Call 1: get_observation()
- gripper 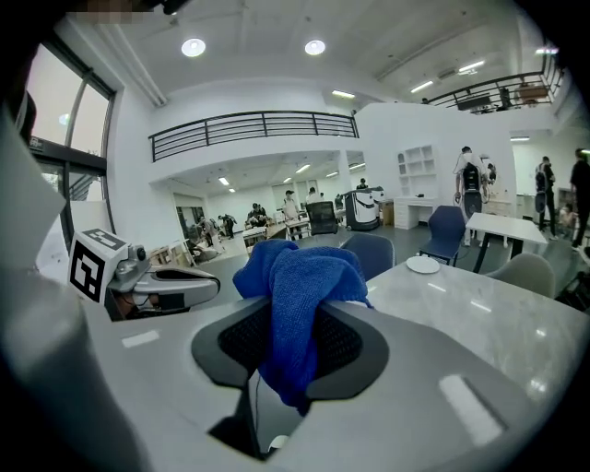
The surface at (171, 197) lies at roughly 3.45 meters from the camera.
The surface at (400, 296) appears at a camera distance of 0.39 meters.
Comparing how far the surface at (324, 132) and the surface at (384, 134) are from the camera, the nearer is the surface at (384, 134).
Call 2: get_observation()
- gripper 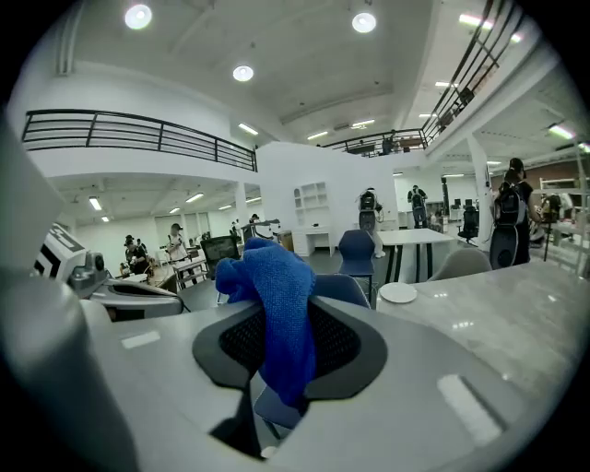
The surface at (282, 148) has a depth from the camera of 3.92 meters.
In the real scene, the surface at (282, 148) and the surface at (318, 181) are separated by 1.60 meters, point to point.
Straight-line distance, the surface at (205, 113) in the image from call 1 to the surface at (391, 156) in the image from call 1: 5.12 meters.
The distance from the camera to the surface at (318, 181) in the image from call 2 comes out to 3.59 meters.
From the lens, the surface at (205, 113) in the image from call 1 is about 2.69 meters away.
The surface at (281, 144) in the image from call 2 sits 3.91 meters from the camera.
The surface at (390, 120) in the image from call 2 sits 5.40 meters from the camera.
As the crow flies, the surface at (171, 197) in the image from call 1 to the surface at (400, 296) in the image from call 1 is 5.36 meters.
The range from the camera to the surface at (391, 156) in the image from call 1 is 3.00 meters.
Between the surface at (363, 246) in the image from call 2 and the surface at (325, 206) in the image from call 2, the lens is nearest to the surface at (363, 246) in the image from call 2.
